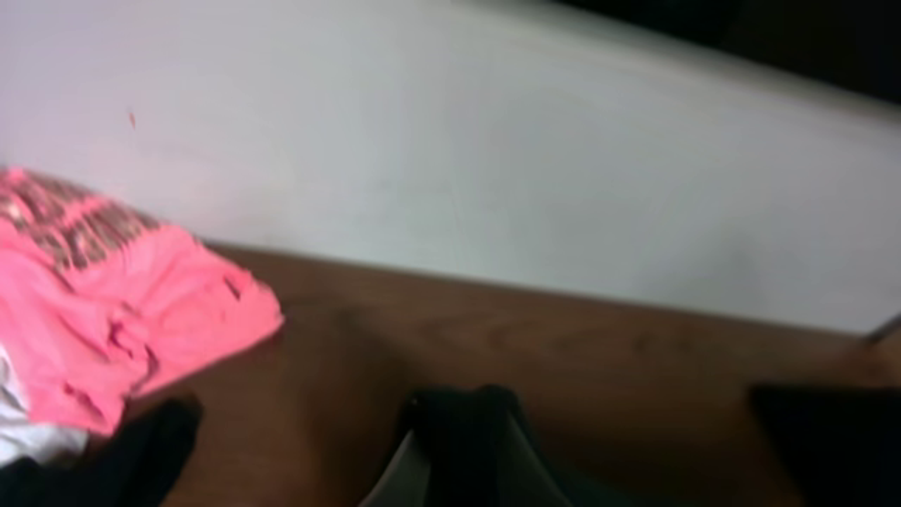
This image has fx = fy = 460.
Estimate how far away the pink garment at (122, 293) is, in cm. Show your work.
Actual size ≈ 24.2 cm
Opposite edges: (73, 425), (151, 218)
Apparent size = √((151 − 73)² + (425 − 218)²) = 221 px
Depth = focal length × actual size / apparent size = 460 × 24.2 / 221 = 50.4 cm
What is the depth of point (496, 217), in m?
0.621
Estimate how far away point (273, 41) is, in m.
0.444
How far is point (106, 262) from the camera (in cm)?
51.2
